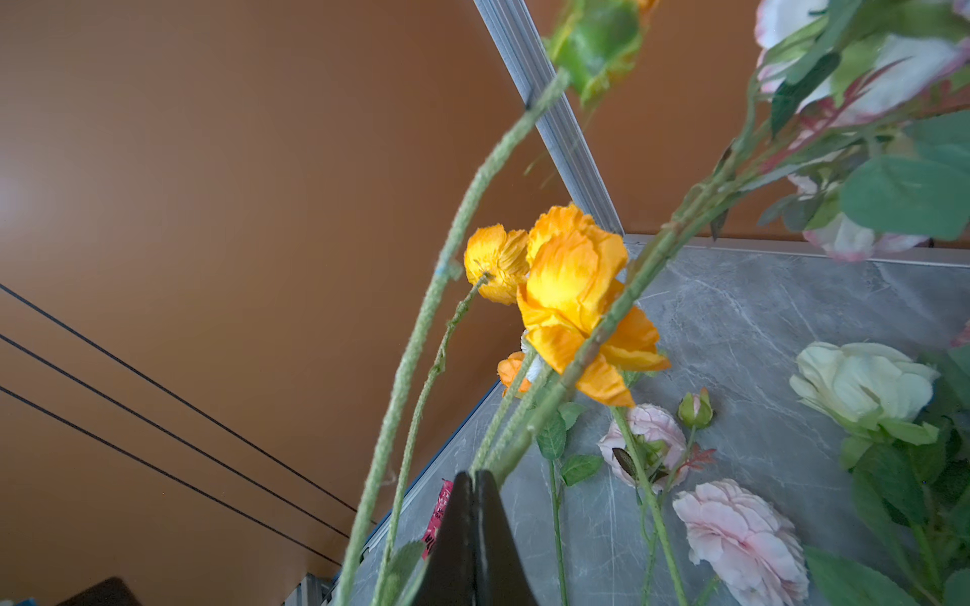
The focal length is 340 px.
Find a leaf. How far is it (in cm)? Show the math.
Position in the image: (581, 465)
Edges: (561, 476), (601, 456)
Size in the image = √((601 - 561)² + (476 - 456)²) = 45 px
Actual size ≈ 4.5 cm
Depth = focal length × actual size / size in the image = 340 × 4.5 / 45 = 34.0 cm
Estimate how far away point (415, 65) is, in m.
0.45
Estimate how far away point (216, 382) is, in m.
0.41
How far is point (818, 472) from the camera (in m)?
0.26
